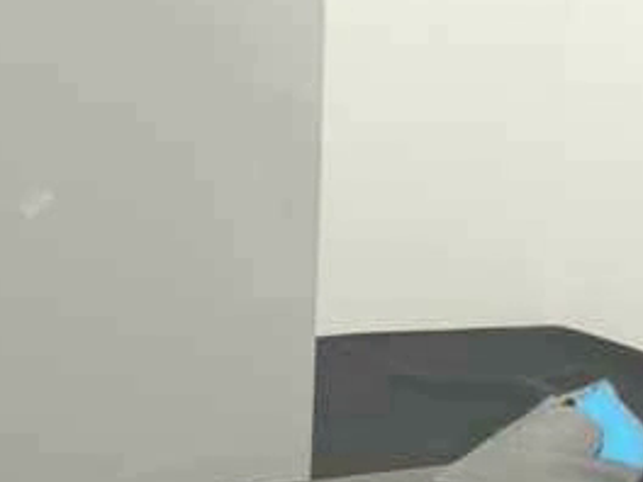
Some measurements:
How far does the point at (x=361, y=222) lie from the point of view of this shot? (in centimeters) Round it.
125 centimeters
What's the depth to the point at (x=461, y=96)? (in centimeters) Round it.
128 centimeters
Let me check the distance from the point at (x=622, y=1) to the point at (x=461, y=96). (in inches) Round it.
9 inches
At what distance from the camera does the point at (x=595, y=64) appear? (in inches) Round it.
51 inches
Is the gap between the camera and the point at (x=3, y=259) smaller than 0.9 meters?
yes
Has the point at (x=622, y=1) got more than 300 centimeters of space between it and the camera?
no
